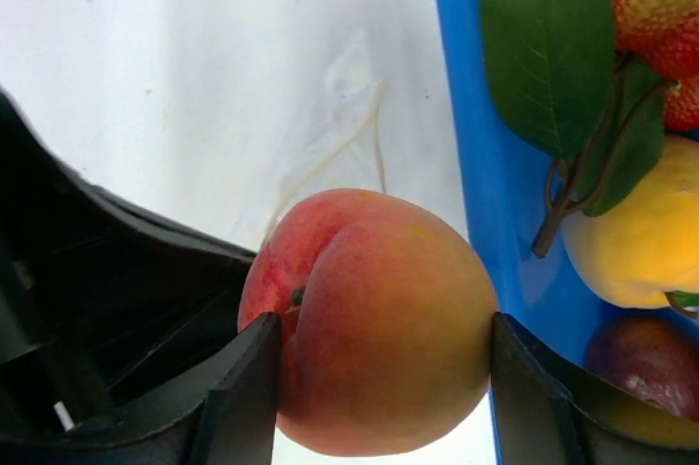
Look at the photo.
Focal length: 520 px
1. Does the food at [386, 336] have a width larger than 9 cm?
no
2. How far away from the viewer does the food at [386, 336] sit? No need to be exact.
12 cm
